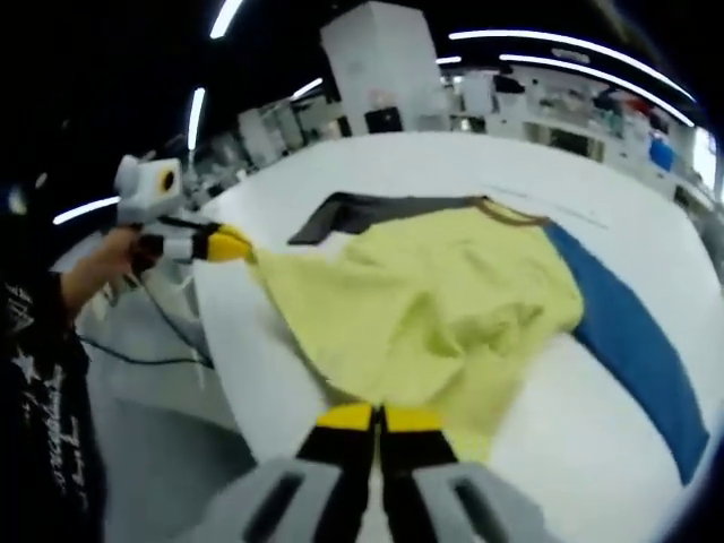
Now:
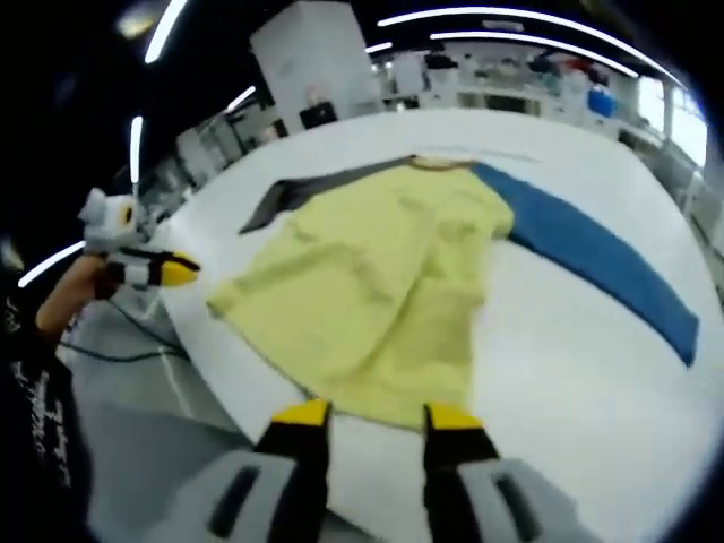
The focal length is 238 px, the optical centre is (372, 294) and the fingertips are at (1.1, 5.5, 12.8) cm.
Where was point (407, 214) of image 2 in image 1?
[472, 271]
